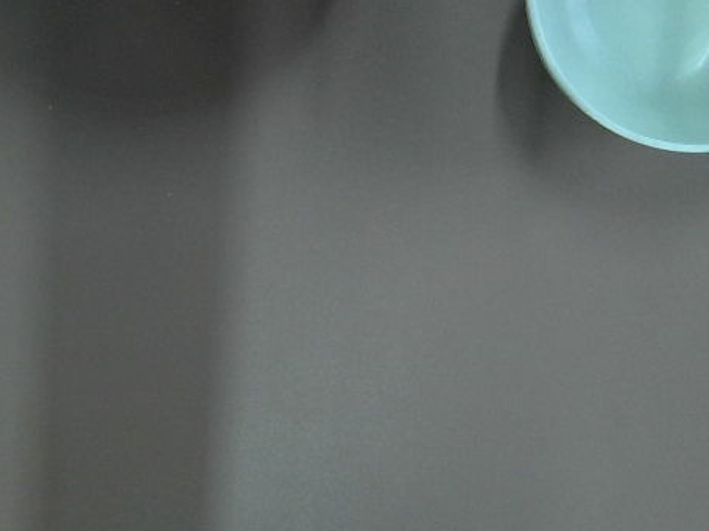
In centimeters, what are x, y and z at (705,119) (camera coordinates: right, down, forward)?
(14.9, -6.2, 30.2)

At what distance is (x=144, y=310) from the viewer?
1.148 feet

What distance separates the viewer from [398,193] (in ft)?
1.12

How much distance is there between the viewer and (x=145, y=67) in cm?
33.0

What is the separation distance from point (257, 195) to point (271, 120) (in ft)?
0.12

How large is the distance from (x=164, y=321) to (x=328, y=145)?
0.12 meters

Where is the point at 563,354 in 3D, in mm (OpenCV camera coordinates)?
(102, 43, 354)

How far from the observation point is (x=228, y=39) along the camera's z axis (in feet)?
1.07

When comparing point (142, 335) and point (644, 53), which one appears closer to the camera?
point (644, 53)

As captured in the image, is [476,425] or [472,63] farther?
[476,425]

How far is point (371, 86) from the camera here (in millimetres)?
331

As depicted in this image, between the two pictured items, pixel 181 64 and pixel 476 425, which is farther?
pixel 476 425

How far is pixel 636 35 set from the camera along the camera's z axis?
323mm

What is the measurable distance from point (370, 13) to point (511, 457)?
8.90 inches

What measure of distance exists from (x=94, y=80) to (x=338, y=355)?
0.17 metres

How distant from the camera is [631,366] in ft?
1.17

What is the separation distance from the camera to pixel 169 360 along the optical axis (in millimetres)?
354

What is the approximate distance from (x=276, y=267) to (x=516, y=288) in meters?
0.12

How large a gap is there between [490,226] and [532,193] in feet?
0.08

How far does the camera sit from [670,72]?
0.32 m

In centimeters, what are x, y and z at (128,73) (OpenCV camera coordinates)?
(-10.5, -8.9, 33.0)
